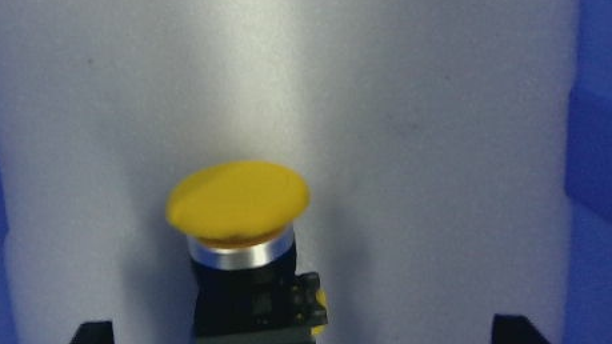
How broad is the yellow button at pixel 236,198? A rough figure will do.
4 cm
